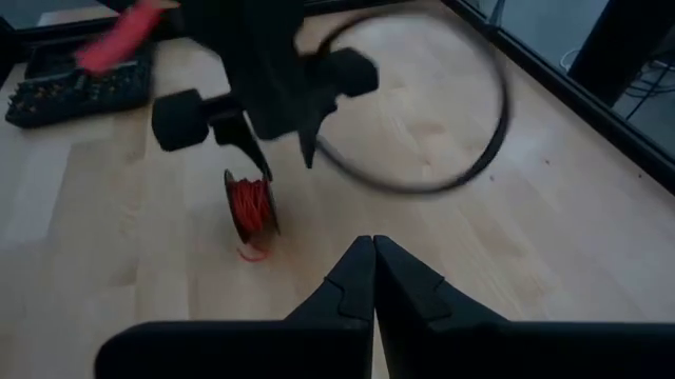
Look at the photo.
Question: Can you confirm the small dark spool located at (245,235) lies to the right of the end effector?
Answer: Nope.

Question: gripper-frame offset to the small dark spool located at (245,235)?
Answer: Left: 9.4 cm / down: 8.5 cm / forward: 17.1 cm.

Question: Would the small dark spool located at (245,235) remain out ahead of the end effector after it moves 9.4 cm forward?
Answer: Yep.

